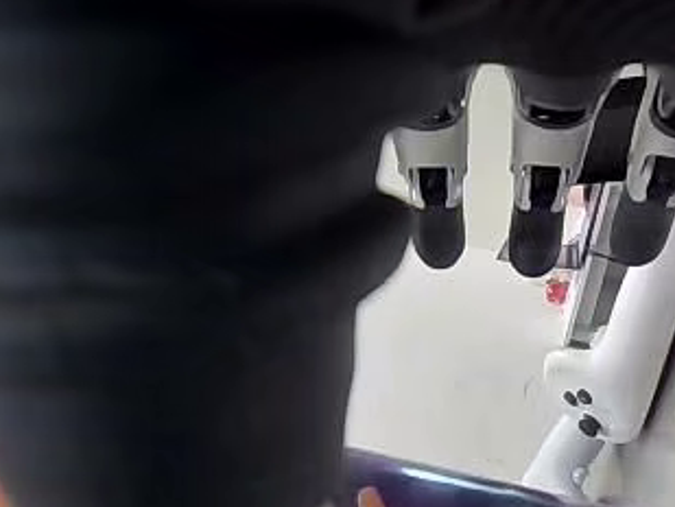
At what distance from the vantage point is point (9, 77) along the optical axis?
1.85 inches

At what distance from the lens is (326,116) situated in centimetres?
5.2

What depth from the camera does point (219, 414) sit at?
0.054m

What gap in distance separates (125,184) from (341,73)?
0.017 meters

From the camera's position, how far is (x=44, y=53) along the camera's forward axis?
4.6 centimetres

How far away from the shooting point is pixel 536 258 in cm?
17.4

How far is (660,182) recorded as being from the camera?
145 mm

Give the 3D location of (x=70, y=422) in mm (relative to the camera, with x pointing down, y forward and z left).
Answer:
(13, 54, 21)

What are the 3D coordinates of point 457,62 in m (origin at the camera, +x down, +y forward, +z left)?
(-0.018, 0.066, -0.012)

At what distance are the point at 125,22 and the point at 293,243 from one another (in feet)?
0.057

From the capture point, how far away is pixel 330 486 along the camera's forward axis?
63mm

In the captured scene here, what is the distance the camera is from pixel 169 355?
0.170ft

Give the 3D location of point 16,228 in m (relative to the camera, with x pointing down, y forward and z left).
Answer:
(-0.001, 0.050, 0.021)

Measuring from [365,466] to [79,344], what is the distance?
0.186 feet

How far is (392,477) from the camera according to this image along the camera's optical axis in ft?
0.311

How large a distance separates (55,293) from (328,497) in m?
0.030

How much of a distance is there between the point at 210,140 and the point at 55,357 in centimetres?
2.0
